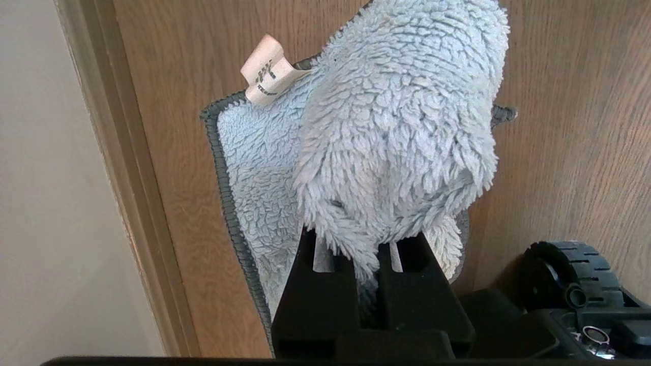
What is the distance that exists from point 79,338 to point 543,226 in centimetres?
64.3

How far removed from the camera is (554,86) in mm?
433

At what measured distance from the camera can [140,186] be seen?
44.4cm

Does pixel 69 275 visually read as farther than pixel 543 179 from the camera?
No

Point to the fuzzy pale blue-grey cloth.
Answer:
(396, 127)

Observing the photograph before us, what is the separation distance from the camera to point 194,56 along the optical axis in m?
0.417

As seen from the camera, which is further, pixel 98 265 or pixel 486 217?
pixel 486 217

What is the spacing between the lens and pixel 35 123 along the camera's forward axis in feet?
0.996

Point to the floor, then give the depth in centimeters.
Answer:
(585, 127), 45.5 centimeters

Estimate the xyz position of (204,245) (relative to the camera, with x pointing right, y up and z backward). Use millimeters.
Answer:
(-194, -90, -535)

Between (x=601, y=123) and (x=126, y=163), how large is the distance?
2.084ft

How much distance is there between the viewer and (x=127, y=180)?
0.421 m

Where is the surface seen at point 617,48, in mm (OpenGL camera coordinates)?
(368, 177, -413)

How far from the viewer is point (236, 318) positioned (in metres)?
0.601

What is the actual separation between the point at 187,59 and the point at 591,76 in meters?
0.520

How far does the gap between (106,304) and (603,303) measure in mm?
601

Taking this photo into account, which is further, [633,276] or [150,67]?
[633,276]

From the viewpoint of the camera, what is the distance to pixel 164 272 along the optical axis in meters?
0.508

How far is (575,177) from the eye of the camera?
48.5cm
